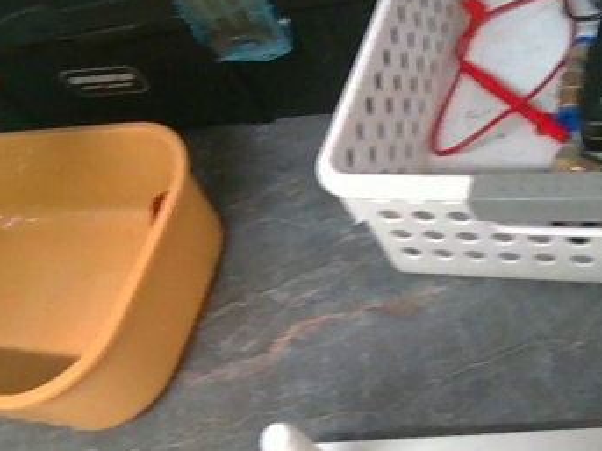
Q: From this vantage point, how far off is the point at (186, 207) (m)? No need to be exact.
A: around 0.33 m
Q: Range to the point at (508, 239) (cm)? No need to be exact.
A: around 27 cm
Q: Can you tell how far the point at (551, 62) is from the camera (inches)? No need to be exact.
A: around 14 in
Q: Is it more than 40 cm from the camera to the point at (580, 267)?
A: no
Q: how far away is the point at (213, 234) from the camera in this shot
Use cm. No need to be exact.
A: around 36 cm
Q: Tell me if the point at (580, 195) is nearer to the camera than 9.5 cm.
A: no
